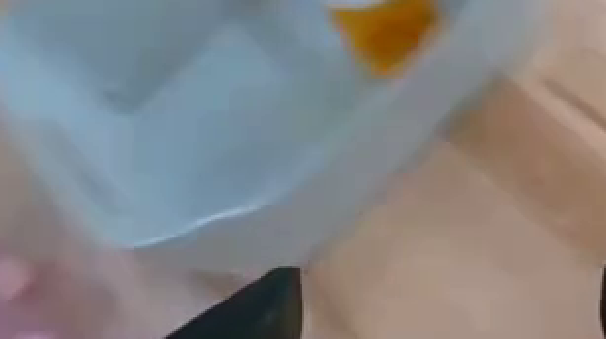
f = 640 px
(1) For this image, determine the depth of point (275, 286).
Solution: 9.5 cm
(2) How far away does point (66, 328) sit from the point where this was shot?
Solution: 29.1 cm
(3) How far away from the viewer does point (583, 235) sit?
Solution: 22.1 cm
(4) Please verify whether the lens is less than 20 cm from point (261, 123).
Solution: No
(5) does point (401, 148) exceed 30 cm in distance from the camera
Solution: No
